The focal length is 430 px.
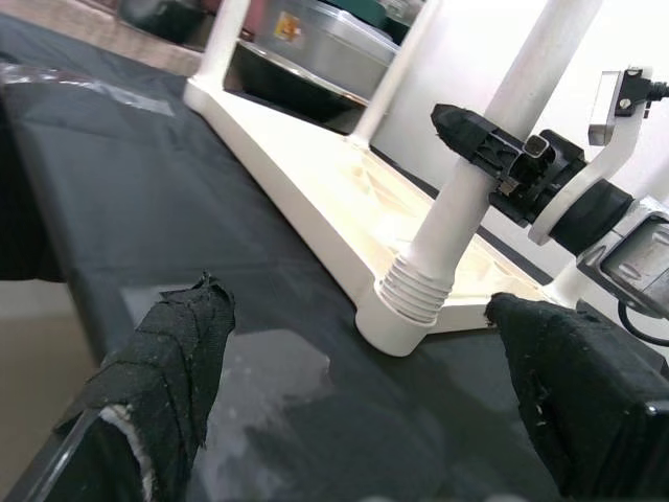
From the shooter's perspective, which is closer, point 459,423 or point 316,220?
point 459,423

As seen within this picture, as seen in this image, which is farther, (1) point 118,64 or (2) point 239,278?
(1) point 118,64

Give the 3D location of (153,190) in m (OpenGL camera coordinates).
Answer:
(-0.161, 0.051, -0.371)

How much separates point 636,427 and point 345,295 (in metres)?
0.318

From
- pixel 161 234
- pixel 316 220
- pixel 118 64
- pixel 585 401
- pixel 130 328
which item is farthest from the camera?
pixel 118 64

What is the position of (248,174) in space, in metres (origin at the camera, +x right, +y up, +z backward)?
(-0.106, 0.091, -0.509)

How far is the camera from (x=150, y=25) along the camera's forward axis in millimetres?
997

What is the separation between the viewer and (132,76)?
626 mm

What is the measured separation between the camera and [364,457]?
0.761 feet

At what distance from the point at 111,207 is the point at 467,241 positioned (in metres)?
0.269

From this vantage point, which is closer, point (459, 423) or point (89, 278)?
point (89, 278)

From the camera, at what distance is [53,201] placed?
0.303 meters

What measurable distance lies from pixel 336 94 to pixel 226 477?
2.900 feet

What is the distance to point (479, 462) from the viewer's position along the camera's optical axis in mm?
270

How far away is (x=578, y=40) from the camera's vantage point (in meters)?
0.276

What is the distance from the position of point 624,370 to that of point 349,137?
2.695ft

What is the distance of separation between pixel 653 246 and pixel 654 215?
0.057 ft

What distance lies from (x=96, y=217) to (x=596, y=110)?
1.114 feet

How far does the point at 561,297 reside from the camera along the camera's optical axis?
1.818ft

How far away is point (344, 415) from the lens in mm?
252

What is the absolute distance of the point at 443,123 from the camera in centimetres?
29.2

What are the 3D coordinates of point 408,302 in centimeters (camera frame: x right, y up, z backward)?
(5.3, -3.9, -31.2)

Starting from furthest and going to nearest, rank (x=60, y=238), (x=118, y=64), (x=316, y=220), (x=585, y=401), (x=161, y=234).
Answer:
1. (x=118, y=64)
2. (x=316, y=220)
3. (x=161, y=234)
4. (x=60, y=238)
5. (x=585, y=401)
